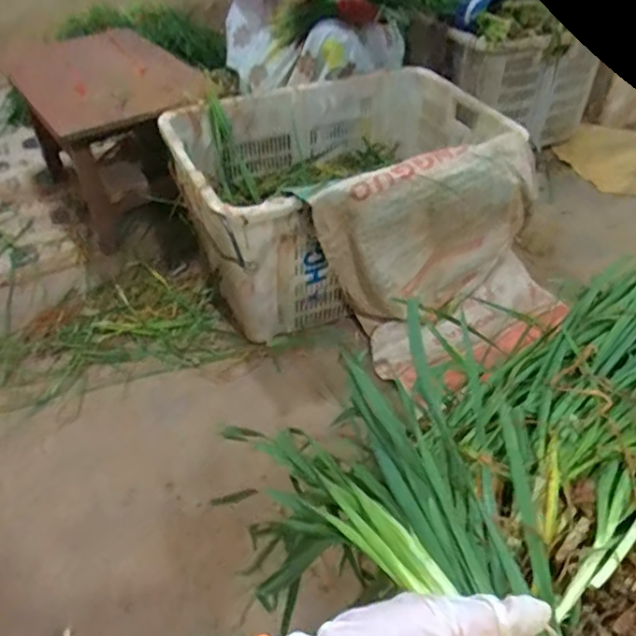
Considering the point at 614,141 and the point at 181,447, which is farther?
the point at 614,141

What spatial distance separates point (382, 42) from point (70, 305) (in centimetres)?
109.4

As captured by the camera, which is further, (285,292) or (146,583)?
(285,292)

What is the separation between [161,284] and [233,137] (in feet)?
1.353

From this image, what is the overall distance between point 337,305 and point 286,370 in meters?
0.191

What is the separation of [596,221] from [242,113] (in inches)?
39.88

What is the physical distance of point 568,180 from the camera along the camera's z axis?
185.1 cm

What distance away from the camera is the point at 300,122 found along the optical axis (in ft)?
5.173

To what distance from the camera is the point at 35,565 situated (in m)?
0.985

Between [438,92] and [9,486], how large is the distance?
1.327 metres

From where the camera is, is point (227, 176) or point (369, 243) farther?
point (227, 176)

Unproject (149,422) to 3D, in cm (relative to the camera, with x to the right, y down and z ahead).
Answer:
(-33.5, 20.7, 121.8)

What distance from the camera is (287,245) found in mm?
1191

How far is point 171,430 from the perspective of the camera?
1203 mm

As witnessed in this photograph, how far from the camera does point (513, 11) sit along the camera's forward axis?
1699mm

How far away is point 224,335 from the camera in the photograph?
1398 millimetres

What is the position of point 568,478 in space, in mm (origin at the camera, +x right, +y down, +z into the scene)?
(183, 117, 450)

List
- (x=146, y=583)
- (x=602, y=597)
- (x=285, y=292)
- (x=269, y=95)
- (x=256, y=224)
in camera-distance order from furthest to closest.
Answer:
1. (x=269, y=95)
2. (x=285, y=292)
3. (x=256, y=224)
4. (x=146, y=583)
5. (x=602, y=597)

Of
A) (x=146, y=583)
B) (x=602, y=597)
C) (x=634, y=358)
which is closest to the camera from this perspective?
(x=602, y=597)

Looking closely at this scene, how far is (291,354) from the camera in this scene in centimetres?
130.2

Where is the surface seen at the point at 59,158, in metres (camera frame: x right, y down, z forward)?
(-0.885, -0.546, 2.101)

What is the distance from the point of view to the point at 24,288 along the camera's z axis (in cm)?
157.3

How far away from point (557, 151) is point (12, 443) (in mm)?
1810
